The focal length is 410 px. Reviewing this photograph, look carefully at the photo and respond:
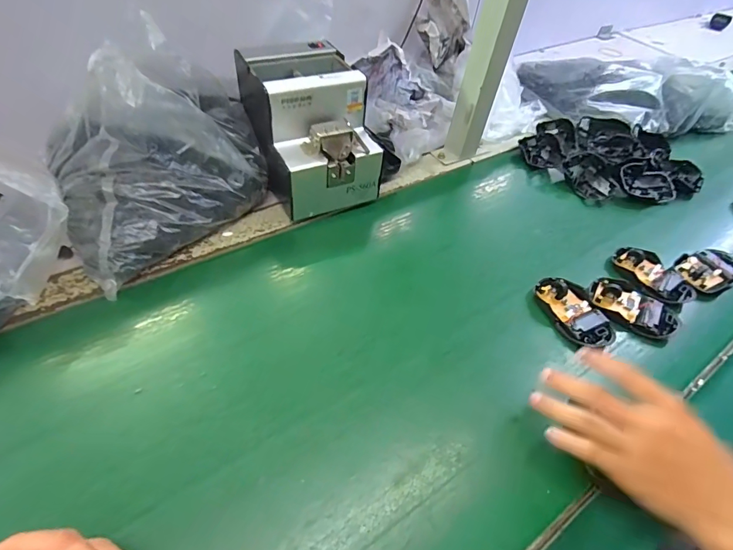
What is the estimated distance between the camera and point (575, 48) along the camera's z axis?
1.111m

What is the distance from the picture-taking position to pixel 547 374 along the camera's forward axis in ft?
1.187

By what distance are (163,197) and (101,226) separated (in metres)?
0.067

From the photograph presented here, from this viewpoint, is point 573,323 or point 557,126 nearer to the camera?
point 573,323

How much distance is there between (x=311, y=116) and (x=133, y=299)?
0.939 feet

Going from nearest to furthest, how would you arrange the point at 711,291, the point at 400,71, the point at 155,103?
the point at 155,103, the point at 711,291, the point at 400,71

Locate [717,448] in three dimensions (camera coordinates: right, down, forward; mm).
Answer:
(248, 122, 288)

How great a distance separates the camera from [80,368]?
36.8 centimetres

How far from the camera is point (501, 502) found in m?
0.331

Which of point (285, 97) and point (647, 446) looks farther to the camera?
point (285, 97)

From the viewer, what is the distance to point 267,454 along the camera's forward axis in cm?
34.0

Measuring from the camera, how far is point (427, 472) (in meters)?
0.339

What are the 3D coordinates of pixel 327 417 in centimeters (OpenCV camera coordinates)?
(-3.5, 12.7, 36.3)

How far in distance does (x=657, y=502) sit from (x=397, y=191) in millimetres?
439

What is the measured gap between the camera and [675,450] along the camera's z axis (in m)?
0.293

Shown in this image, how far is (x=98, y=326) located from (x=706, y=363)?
630 millimetres

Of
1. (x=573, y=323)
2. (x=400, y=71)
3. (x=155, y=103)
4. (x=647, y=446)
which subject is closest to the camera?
(x=647, y=446)

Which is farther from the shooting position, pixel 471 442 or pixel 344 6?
pixel 344 6

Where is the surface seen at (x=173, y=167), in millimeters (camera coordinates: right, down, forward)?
(-208, -115, 439)

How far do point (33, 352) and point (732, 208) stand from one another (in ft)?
3.064

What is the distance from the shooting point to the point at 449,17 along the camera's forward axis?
0.747m

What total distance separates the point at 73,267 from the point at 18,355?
10.5 centimetres

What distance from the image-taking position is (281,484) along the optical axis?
0.326m
